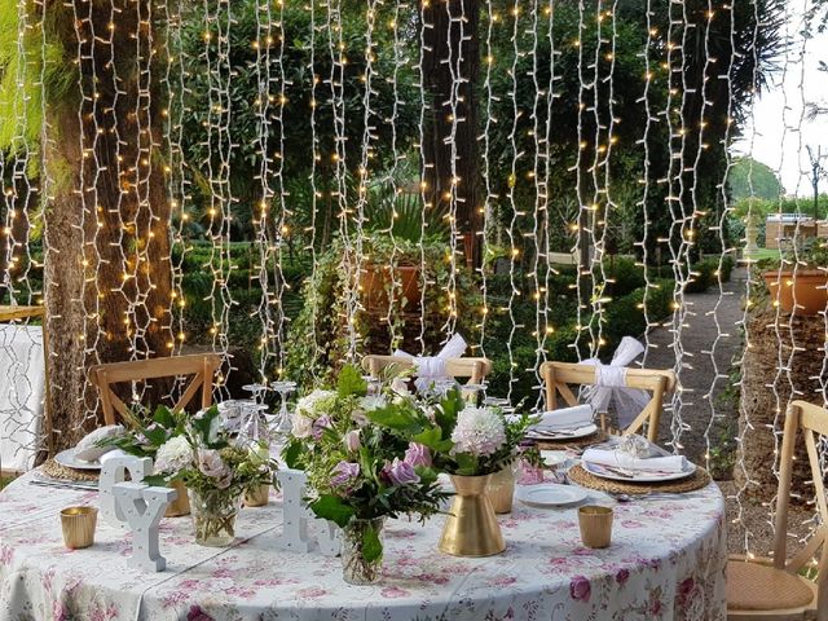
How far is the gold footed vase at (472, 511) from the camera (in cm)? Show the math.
Opposite edges: (472, 476), (472, 557)
Physical span ≈ 14.2 cm
Apparent span = 557 - 476 = 81 px
Focal length ≈ 960 px
Distance from the camera = focal length · physical span / apparent span = 960 · 14.2 / 81 = 168.3 cm
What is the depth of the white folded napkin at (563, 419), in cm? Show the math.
Opposite edges: (533, 426), (593, 413)
Physical span ≈ 16.3 cm
Apparent span = √((593 - 533)² + (426 - 413)²) = 61 px
Distance from the camera = focal length · physical span / apparent span = 960 · 16.3 / 61 = 256.5 cm
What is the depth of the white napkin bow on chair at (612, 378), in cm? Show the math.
Opposite edges: (623, 337), (623, 430)
Physical span ≈ 29.0 cm
Apparent span = 430 - 337 = 93 px
Distance from the camera = focal length · physical span / apparent span = 960 · 29.0 / 93 = 299.4 cm
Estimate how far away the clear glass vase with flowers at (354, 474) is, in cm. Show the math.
Opposite edges: (297, 404), (382, 559)
Physical span ≈ 27.9 cm
Apparent span = √((382 - 297)² + (559 - 404)²) = 177 px
Distance from the camera = focal length · physical span / apparent span = 960 · 27.9 / 177 = 151.3 cm
